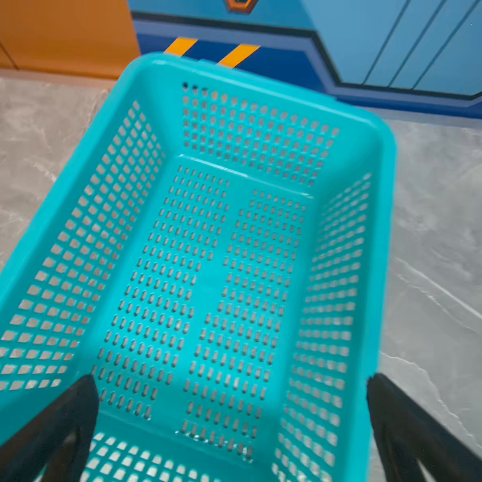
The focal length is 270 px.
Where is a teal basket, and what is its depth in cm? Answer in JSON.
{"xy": [191, 278], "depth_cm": 30.3}
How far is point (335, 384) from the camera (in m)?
0.203
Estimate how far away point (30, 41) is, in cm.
38.2
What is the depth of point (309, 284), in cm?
29.3
